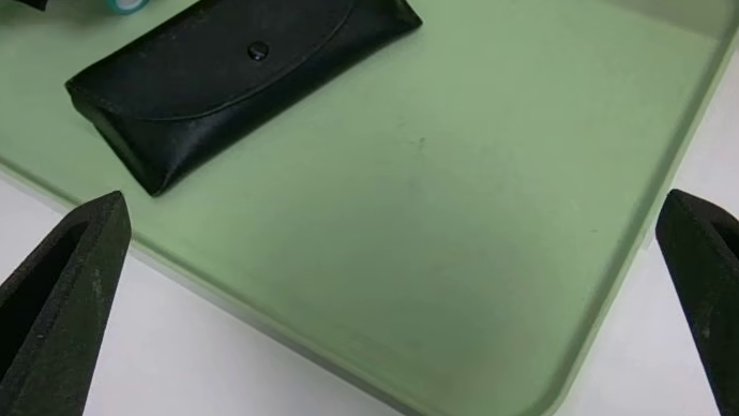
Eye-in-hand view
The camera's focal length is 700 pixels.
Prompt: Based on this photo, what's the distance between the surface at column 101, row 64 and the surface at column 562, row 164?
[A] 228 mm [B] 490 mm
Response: [A] 228 mm

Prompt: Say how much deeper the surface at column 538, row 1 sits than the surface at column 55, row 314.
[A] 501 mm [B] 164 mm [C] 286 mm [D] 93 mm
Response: [C] 286 mm

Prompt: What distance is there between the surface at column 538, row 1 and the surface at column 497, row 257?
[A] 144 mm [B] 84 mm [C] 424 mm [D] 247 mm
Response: [A] 144 mm

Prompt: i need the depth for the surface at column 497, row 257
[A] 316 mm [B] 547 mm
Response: [A] 316 mm

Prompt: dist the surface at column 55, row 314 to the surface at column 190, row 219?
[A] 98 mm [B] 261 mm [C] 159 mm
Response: [B] 261 mm

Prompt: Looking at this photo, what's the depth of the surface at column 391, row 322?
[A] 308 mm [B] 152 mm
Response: [A] 308 mm

